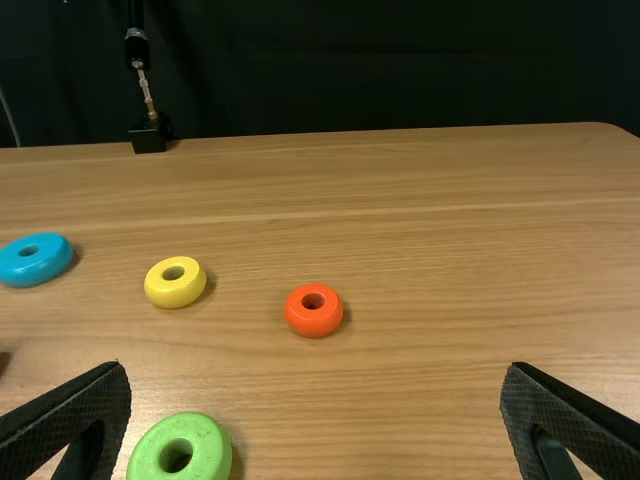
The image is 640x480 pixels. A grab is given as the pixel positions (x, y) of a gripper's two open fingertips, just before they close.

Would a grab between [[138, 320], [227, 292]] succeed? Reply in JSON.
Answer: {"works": false, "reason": "slips"}

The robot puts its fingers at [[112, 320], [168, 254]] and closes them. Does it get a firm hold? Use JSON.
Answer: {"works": false, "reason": "slips"}

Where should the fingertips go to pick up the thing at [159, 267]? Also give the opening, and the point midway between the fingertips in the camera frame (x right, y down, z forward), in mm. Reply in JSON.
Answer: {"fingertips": [[135, 303], [219, 275]], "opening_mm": 70, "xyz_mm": [-113, 39, 325]}

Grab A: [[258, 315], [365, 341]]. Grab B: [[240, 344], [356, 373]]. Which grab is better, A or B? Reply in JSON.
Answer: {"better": "A", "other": "misses"}

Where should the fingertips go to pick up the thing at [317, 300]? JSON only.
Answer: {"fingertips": [[271, 319], [357, 315]]}

